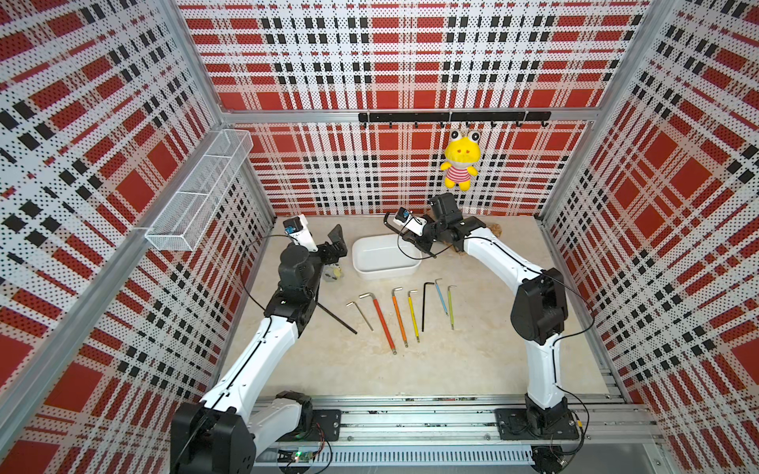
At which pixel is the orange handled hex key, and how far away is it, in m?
(399, 316), 0.942 m
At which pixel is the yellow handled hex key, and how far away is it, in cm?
(412, 312), 95.7 cm
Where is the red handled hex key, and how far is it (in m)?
(378, 310), 0.962 m
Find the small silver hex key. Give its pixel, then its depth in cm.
(352, 302), 97.7 cm
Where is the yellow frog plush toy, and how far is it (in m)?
(462, 151), 0.930 m
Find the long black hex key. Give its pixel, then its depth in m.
(318, 304), 0.976 m
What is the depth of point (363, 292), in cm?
101.1
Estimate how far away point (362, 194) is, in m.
1.22
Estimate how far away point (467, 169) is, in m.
1.00
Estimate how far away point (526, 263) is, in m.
0.58
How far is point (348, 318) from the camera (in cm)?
94.7
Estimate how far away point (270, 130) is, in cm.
96.7
